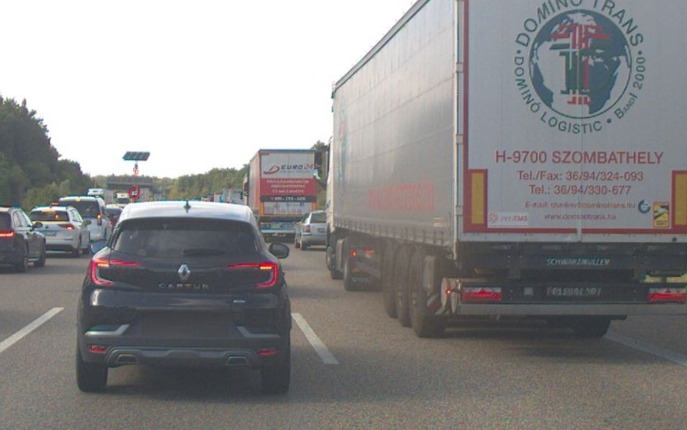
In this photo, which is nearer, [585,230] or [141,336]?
[141,336]

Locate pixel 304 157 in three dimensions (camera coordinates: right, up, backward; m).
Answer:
(-1.73, 2.41, -54.95)

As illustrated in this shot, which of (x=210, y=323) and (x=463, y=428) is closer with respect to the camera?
(x=463, y=428)

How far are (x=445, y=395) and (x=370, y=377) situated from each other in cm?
136

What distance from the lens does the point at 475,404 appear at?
10163 mm

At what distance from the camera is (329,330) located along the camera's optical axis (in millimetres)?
15902

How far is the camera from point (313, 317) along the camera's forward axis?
17.7 meters

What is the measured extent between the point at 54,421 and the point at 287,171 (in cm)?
4603

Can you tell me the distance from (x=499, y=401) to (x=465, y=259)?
270 cm

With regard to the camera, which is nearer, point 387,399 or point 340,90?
point 387,399

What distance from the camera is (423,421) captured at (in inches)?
363

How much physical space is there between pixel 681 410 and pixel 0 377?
5.87 meters

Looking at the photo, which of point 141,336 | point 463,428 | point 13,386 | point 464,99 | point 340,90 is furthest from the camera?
point 340,90

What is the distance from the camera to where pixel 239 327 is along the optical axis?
986 cm

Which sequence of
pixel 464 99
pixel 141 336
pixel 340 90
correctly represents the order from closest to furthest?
1. pixel 141 336
2. pixel 464 99
3. pixel 340 90

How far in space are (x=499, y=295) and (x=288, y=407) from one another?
348 cm

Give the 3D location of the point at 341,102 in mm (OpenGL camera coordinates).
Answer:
(-42, 2144, -25093)

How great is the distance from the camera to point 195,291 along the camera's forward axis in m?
9.74

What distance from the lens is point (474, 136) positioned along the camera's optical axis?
1264 cm

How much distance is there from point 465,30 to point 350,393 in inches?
155

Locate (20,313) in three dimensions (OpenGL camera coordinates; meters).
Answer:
(-4.63, -1.35, -17.71)

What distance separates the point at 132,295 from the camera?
9.75 meters

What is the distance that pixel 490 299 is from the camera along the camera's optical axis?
1295 cm
